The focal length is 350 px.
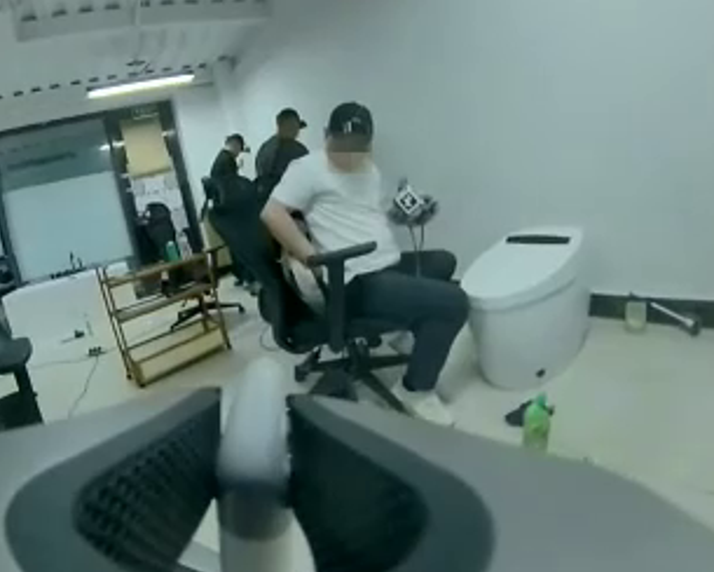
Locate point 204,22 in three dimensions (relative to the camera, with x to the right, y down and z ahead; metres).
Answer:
(-1.308, -2.444, 2.472)

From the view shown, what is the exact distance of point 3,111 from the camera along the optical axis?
2400mm

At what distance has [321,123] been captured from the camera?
2930 mm

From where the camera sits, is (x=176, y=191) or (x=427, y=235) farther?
(x=176, y=191)

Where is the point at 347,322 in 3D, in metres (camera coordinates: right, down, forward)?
(-0.031, 0.128, 1.280)

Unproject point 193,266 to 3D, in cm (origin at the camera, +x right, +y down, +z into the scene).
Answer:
(-117.5, -11.5, 237.8)

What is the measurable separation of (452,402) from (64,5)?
3742 mm

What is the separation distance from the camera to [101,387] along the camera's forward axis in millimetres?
1872

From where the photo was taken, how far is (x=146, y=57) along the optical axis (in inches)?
118.47

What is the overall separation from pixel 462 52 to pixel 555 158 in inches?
30.22

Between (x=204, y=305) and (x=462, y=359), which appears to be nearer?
(x=462, y=359)

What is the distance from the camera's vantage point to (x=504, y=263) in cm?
147.2

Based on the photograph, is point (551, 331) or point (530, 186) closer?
point (551, 331)

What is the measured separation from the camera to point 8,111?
243.5cm

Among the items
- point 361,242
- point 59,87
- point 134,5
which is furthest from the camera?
point 59,87

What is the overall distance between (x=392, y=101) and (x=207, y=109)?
2884 millimetres

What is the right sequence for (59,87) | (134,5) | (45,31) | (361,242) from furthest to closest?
(59,87), (134,5), (45,31), (361,242)

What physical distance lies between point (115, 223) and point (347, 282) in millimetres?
3766

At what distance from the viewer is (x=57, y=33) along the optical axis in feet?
5.525

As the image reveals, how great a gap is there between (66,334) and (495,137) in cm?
418.6

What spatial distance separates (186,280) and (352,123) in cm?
194.4

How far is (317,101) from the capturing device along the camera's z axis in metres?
2.875

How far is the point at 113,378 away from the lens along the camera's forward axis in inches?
78.69
